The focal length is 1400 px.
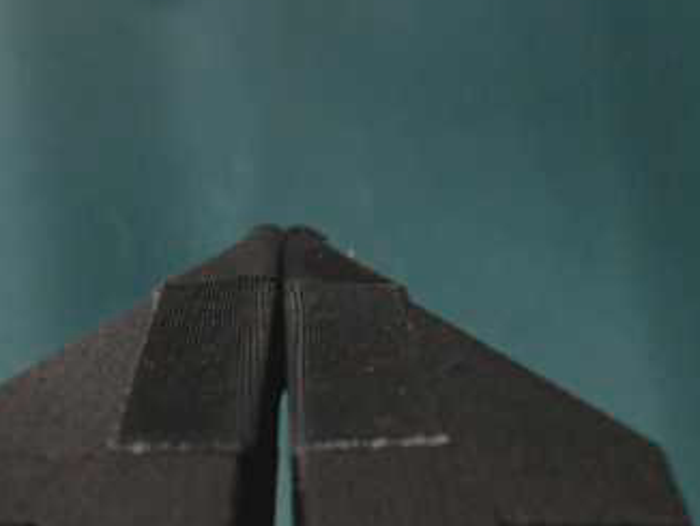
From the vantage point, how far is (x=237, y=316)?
12.2 centimetres

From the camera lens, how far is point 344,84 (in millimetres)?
300

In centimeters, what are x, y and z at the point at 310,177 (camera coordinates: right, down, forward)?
(-0.9, -1.8, 29.9)

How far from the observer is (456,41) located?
300mm

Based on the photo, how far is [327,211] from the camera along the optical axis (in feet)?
0.978

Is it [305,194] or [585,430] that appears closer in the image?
[585,430]

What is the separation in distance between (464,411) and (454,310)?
19.9 cm

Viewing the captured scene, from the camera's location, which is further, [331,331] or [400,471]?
[331,331]

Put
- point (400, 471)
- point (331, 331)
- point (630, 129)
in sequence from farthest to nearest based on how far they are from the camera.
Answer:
point (630, 129), point (331, 331), point (400, 471)

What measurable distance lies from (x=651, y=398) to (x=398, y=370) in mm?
197

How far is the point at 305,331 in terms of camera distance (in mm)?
118

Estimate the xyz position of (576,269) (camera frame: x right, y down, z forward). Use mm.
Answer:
(48, 1, 296)

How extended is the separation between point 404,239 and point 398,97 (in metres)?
0.031

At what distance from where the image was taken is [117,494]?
85 millimetres

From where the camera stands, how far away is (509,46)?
30.0 cm

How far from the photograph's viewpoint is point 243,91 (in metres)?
0.300

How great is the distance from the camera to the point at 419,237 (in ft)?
0.975

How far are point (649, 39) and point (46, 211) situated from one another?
13.4 cm

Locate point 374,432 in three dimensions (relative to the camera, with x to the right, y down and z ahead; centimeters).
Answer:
(0.2, 1.1, 9.5)

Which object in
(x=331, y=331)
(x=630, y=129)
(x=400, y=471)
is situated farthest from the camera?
(x=630, y=129)

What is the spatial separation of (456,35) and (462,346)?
0.197 metres

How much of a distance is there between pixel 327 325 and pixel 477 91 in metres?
0.188

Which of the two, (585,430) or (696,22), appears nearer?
(585,430)
